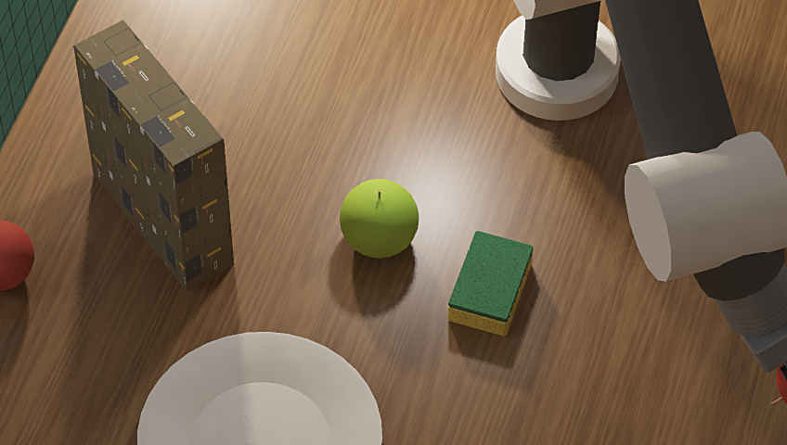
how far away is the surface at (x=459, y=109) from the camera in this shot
Roughly 8.4 feet.
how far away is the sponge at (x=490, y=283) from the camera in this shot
Roughly 7.9 feet.
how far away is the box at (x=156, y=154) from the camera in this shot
Roughly 7.5 feet.
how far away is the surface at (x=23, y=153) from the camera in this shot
Roughly 8.3 feet.
